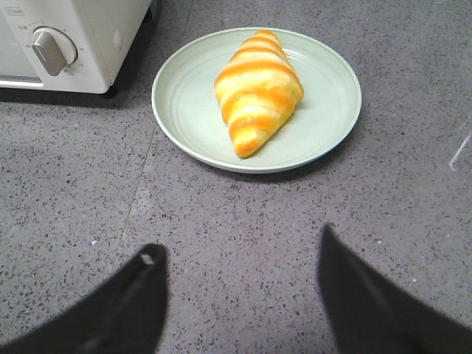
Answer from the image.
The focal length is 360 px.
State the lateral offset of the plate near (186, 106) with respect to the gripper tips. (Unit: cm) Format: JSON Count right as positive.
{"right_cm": -5.3}
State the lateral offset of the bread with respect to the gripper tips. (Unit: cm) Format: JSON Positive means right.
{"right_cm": 1.7}
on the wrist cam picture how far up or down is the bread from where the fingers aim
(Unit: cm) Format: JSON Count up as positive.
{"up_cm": 2.6}
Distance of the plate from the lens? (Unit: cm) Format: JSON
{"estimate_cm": 36.5}
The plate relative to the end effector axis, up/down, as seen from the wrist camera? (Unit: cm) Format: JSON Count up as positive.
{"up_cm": 0.1}
